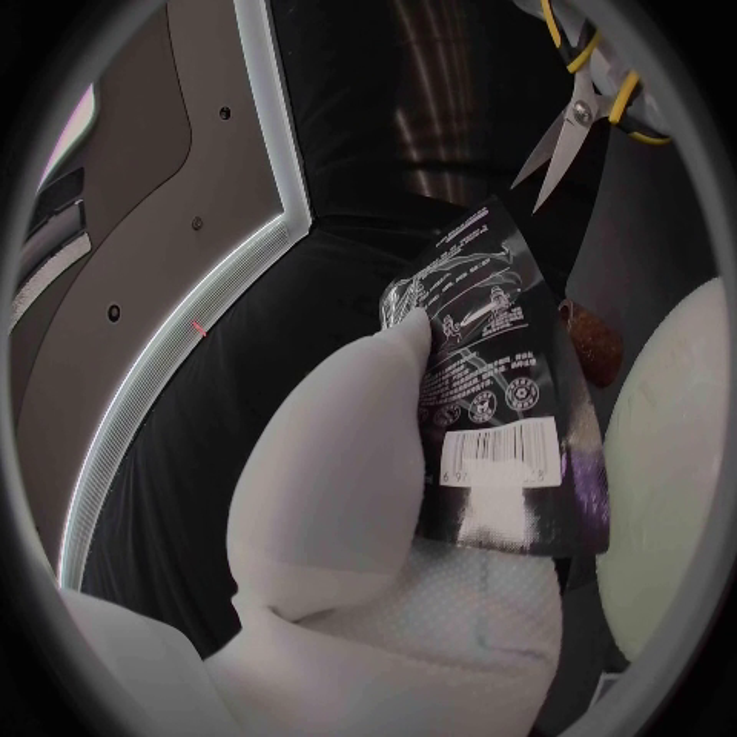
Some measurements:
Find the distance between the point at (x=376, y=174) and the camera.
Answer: ~101.2 centimeters.
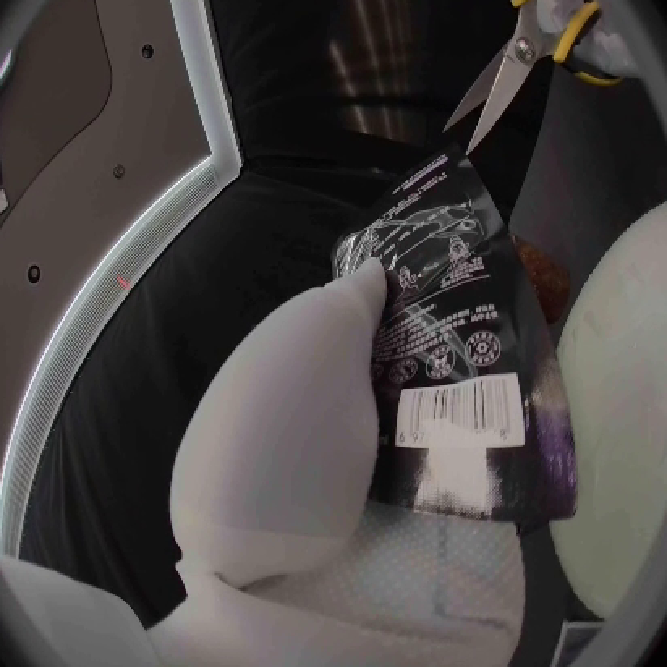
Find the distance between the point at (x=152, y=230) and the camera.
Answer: ~92.4 centimeters.
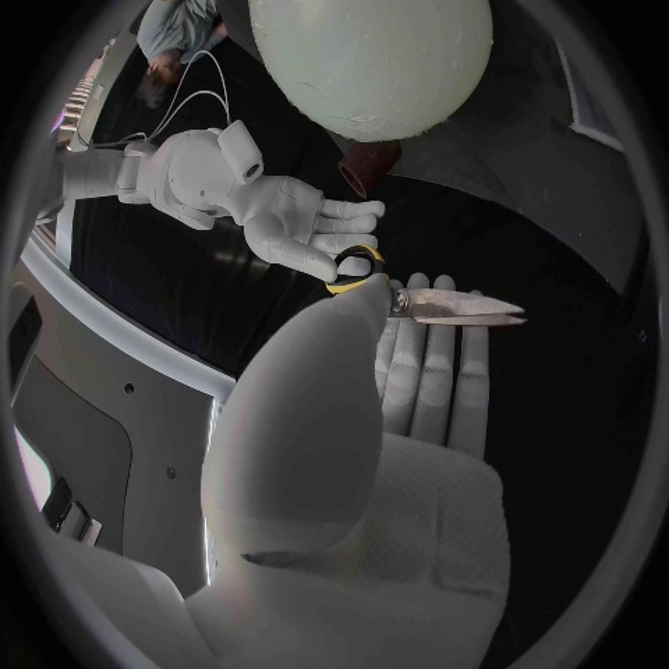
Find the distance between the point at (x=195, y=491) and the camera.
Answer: ~86.4 centimeters.
